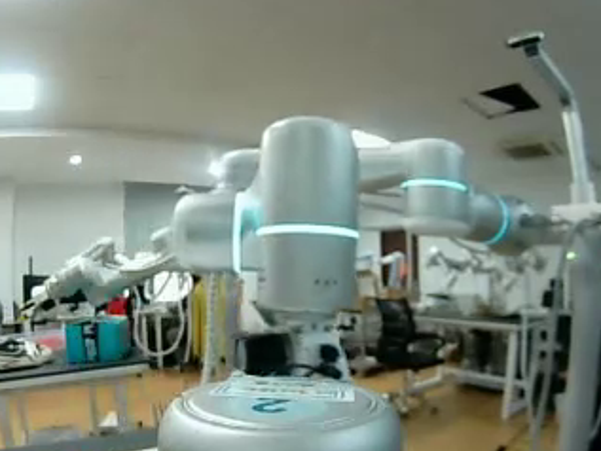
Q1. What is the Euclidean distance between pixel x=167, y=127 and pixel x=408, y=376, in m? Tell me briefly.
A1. Around 3.28 meters.

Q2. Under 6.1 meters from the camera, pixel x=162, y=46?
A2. Yes

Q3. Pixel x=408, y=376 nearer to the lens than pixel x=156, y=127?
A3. Yes

